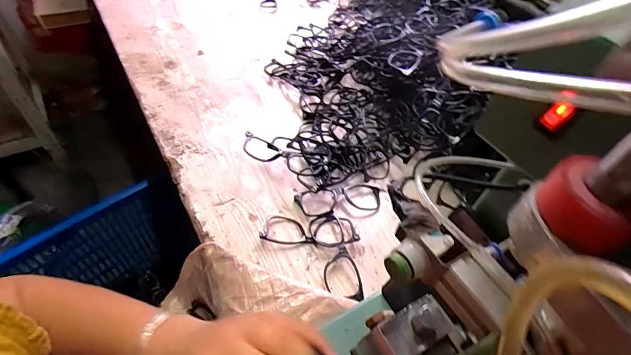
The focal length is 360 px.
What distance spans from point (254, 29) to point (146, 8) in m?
0.257

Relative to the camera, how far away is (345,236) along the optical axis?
1.762 ft

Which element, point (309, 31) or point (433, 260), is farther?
point (309, 31)

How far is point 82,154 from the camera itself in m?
1.404

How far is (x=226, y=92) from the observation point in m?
0.716

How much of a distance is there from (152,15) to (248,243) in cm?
60.7

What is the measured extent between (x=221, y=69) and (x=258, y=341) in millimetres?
633

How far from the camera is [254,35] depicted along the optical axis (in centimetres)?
80.5

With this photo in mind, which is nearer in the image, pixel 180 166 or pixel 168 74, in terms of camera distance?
pixel 180 166

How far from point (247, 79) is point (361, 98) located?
0.240 m

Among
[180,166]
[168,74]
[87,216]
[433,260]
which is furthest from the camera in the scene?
[87,216]

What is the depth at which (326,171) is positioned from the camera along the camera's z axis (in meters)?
0.602

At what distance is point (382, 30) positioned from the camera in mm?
661

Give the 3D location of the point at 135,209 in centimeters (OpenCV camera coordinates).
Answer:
(-50.6, 8.9, 100.6)

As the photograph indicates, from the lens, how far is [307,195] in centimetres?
57.7

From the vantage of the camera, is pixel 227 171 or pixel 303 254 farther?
pixel 227 171

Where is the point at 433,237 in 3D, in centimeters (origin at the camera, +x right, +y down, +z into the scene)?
(7.5, 3.8, 22.8)

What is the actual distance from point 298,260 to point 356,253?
0.086 m

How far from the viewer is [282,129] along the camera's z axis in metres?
0.675

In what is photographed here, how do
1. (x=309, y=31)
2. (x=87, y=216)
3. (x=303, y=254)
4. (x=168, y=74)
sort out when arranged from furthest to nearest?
(x=87, y=216)
(x=309, y=31)
(x=168, y=74)
(x=303, y=254)

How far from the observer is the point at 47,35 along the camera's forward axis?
122.1 cm

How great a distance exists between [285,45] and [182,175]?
397 millimetres

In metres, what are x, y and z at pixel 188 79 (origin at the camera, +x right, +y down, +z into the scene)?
(-0.255, -0.196, 0.717)
